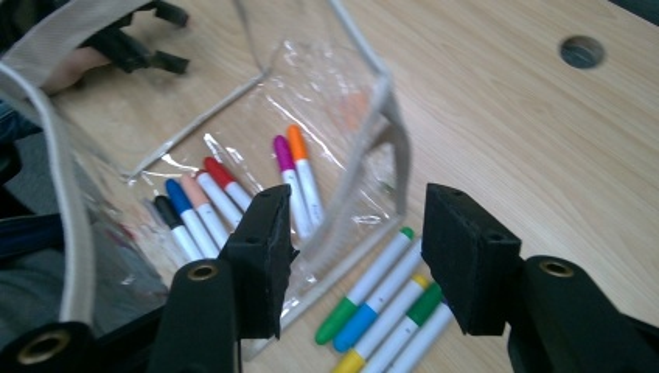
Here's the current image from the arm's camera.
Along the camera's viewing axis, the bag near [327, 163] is 37.1 cm out.
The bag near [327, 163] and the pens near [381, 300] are 15.2 cm apart.
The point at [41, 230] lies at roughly 42.2 cm from the camera.
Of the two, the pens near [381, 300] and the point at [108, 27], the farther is the point at [108, 27].
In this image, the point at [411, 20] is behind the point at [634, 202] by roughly 10.2 cm.
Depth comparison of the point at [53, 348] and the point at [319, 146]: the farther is the point at [319, 146].
